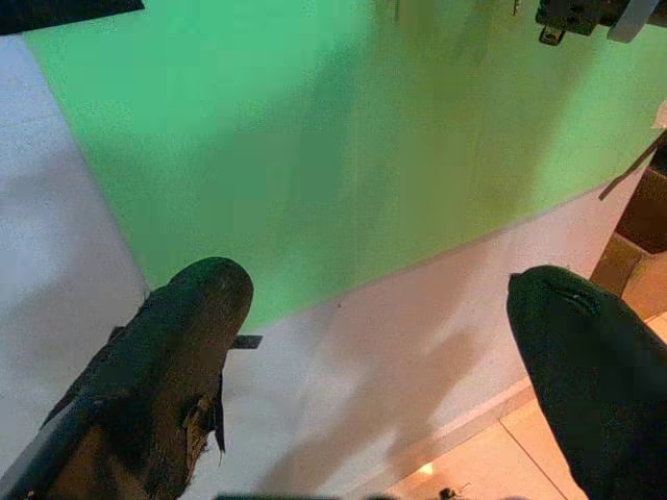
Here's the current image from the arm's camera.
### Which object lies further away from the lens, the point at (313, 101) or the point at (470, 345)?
the point at (470, 345)

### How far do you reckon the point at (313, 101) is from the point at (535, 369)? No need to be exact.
223 mm

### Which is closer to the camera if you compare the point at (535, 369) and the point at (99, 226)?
the point at (535, 369)

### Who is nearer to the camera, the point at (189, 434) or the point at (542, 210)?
the point at (189, 434)

